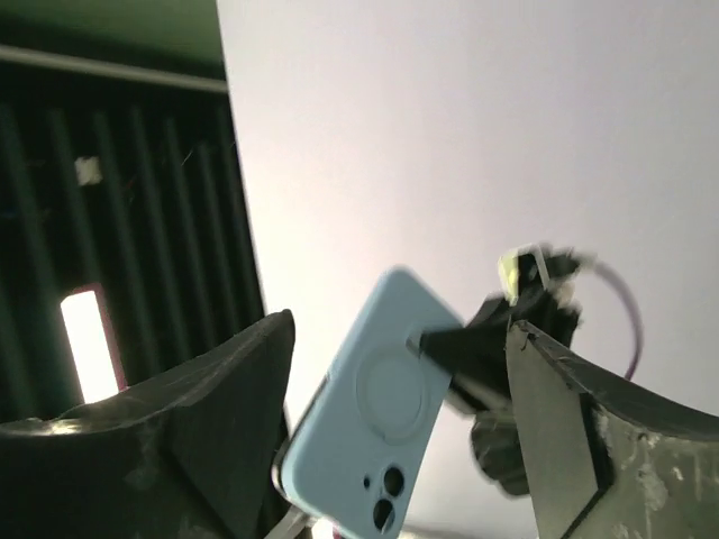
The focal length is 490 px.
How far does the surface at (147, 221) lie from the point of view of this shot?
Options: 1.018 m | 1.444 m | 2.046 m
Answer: 2.046 m
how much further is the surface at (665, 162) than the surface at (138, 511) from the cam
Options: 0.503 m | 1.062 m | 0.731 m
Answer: 0.503 m
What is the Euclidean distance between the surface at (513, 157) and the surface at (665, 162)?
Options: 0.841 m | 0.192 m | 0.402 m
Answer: 0.192 m
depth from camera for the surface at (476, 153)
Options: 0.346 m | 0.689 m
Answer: 0.689 m
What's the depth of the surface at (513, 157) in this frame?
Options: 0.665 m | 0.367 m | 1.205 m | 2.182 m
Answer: 0.665 m
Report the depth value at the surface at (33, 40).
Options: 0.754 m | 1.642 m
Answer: 1.642 m
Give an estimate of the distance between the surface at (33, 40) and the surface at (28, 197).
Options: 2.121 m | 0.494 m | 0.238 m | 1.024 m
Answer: 0.494 m
